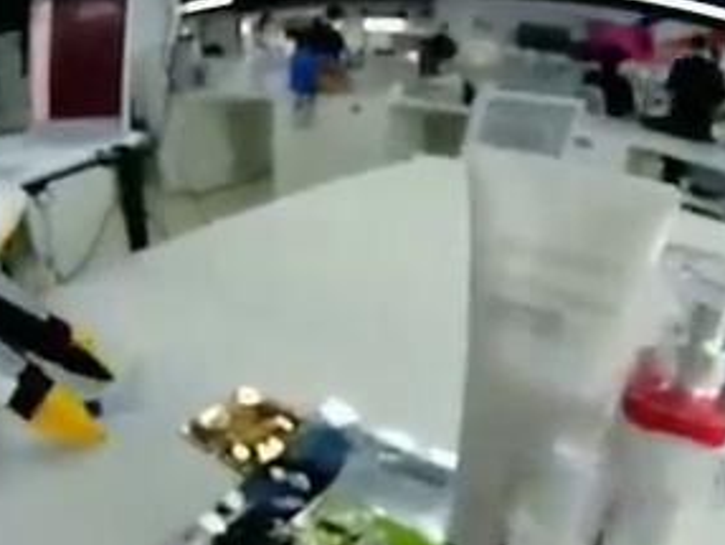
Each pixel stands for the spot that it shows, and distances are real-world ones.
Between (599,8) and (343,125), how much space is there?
272.7 cm

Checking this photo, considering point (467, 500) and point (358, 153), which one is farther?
point (358, 153)

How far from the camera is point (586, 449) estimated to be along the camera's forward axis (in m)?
0.126

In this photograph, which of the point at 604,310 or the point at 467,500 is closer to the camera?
the point at 604,310

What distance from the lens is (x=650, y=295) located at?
0.136 meters

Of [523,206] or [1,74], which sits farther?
[1,74]

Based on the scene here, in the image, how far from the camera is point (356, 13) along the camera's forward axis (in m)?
4.403

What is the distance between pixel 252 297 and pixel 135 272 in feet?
0.543

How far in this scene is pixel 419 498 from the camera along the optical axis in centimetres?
25.8

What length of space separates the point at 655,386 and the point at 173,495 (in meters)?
0.240

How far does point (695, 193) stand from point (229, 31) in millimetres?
3935

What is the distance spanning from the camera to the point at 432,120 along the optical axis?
104.01 inches

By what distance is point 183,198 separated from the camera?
3.476 meters

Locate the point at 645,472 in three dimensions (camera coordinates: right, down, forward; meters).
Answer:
(0.079, 0.052, 0.127)

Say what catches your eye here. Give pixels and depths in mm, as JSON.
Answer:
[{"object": "white tube", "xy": [551, 330], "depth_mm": 147}, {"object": "red collar", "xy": [678, 411], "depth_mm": 131}]

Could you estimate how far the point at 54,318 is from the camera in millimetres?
334

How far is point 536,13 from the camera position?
3.976 m

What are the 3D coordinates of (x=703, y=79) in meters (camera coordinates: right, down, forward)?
(2.349, -1.465, 3.061)
